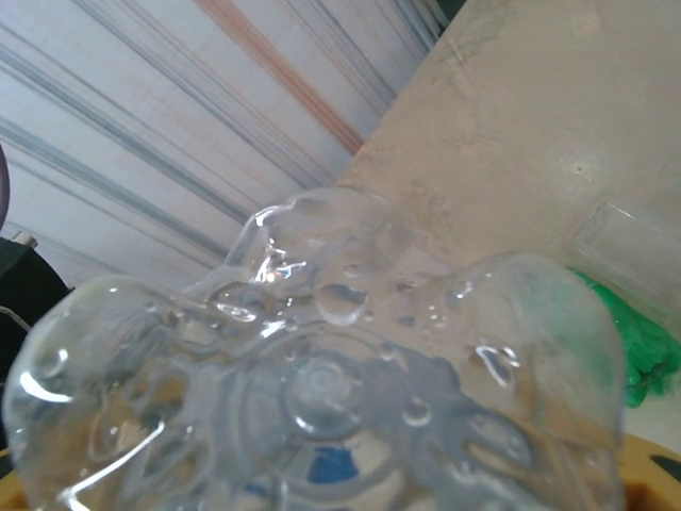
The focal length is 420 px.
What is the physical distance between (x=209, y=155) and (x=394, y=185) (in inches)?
11.45

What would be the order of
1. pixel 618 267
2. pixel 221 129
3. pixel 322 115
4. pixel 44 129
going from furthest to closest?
1. pixel 322 115
2. pixel 221 129
3. pixel 44 129
4. pixel 618 267

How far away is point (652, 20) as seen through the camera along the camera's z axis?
17.94 inches

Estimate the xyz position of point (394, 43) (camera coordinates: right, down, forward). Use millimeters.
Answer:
(99, -367, 731)

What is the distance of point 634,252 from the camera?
0.31 meters

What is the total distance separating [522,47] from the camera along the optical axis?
566 millimetres

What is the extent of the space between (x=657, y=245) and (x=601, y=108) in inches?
8.52

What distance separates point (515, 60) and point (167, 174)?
20.60 inches

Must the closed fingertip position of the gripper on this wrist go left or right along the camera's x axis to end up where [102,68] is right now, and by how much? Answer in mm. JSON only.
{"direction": "left", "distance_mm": 306}

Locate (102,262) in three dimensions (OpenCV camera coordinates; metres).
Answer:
(-0.359, 0.015, 0.636)

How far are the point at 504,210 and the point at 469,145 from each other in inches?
4.85

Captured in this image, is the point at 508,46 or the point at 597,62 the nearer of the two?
the point at 597,62

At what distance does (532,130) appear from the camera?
493mm

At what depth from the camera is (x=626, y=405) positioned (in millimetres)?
305

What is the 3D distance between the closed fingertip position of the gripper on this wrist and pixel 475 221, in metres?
0.43

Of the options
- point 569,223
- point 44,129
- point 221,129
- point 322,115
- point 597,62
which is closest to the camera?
point 569,223

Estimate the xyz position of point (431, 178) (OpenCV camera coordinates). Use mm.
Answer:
(126, -101, 566)

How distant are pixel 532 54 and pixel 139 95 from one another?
532mm

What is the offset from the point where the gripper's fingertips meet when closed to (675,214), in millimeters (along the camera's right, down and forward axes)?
(288, -67, 261)

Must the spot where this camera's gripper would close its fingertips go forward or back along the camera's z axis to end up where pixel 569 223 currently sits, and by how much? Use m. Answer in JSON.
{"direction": "forward", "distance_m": 0.319}

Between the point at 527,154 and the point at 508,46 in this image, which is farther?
the point at 508,46

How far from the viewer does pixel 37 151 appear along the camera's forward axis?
1.772ft

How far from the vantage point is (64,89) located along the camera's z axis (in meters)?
0.53

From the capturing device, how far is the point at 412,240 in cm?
53.1

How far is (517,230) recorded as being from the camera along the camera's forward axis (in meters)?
0.45

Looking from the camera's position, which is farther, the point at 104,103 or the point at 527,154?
the point at 104,103

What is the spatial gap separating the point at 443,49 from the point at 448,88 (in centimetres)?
10.2
